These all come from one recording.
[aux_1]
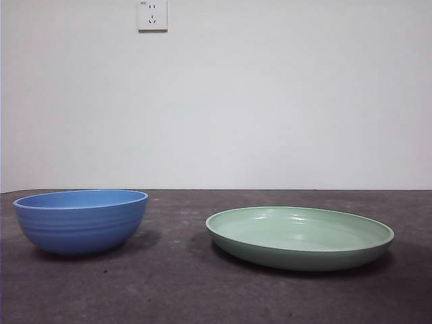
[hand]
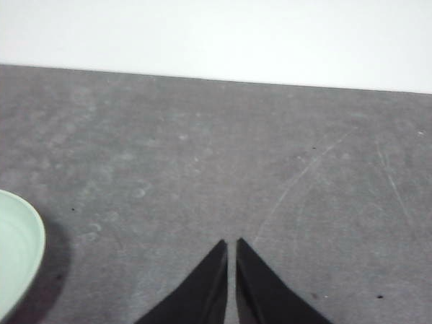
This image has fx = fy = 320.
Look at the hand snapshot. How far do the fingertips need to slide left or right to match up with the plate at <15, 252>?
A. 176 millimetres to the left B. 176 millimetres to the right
A

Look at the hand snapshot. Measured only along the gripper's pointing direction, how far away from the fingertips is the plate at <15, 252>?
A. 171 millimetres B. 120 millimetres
B

